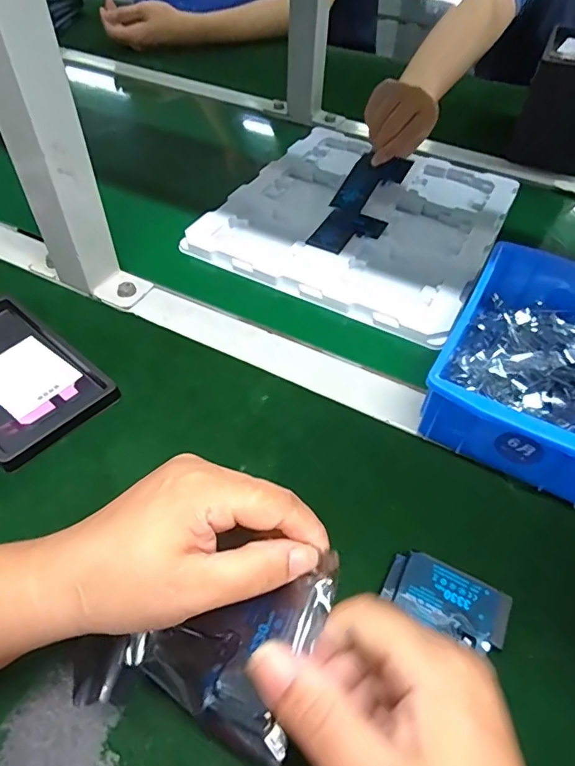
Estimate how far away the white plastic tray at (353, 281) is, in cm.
54.4
